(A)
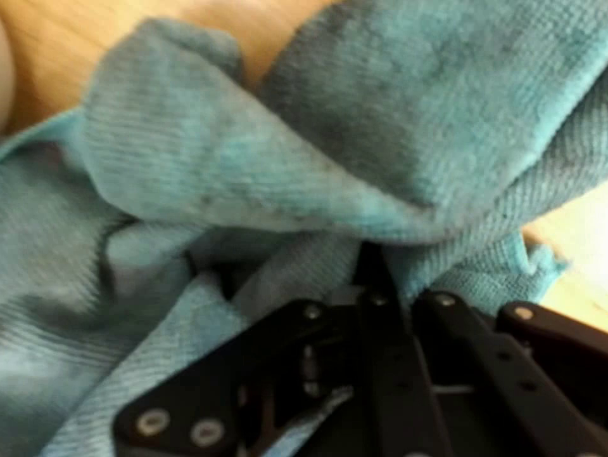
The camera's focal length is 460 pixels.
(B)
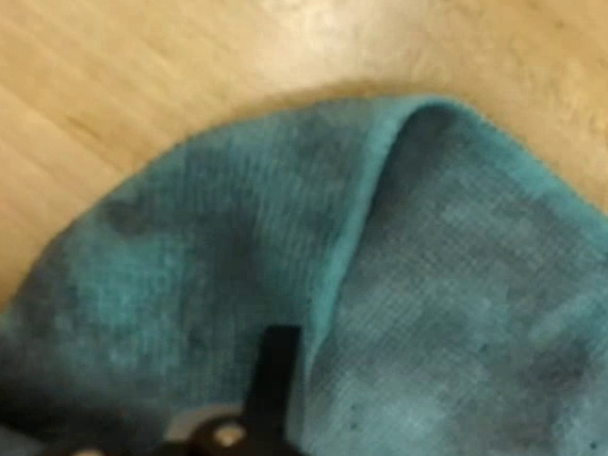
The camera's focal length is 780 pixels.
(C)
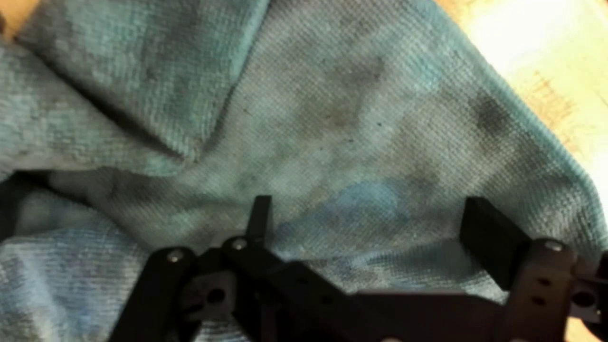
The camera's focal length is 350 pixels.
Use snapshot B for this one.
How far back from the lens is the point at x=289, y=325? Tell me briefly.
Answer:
I'd estimate 15.1 centimeters.
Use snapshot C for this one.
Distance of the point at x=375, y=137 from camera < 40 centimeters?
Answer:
Yes
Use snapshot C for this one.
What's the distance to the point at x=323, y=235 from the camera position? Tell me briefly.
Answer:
15.6 centimeters.
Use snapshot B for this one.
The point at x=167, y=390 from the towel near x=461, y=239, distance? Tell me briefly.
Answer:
Looks like 7.0 centimeters.
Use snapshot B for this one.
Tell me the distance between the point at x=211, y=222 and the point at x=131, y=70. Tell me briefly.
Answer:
3.7 centimeters or so.
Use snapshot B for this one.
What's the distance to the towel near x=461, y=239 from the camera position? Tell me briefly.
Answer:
Estimated at 15.9 centimeters.
